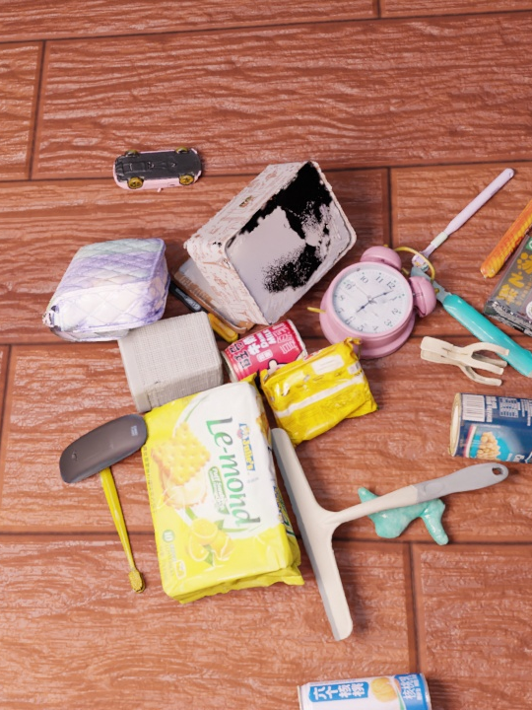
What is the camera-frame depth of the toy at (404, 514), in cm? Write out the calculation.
Edges: (359, 496), (445, 509)
Physical size parallel to the image plane ~ 10.0 cm
Apparent size = sqrt((445 - 359)**2 + (509 - 496)**2) = 87 px
Focal length ~ 900 px
Depth = focal length * physical size / apparent size = 900 * 10.0 / 87 = 103.4 cm
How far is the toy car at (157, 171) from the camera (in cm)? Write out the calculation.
Edges: (113, 173), (202, 166)
Physical size parallel to the image plane ~ 12.3 cm
Apparent size = sqrt((202 - 113)**2 + (173 - 166)**2) = 89 px
Depth = focal length * physical size / apparent size = 900 * 12.3 / 89 = 124.4 cm
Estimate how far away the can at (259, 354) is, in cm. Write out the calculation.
Edges: (226, 365), (300, 335)
Physical size parallel to the image plane ~ 9.7 cm
Apparent size = sqrt((300 - 226)**2 + (365 - 335)**2) = 80 px
Depth = focal length * physical size / apparent size = 900 * 9.7 / 80 = 109.1 cm
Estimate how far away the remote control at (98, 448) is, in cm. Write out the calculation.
Edges: (59, 469), (146, 426)
Physical size parallel to the image plane ~ 11.7 cm
Apparent size = sqrt((146 - 59)**2 + (469 - 426)**2) = 97 px
Depth = focal length * physical size / apparent size = 900 * 11.7 / 97 = 108.6 cm
